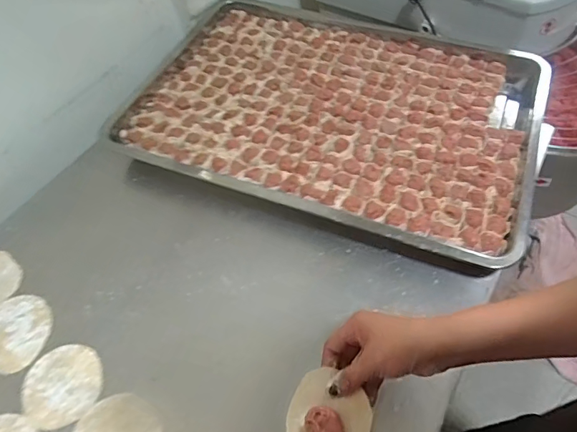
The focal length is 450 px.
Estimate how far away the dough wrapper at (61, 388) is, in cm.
48.0
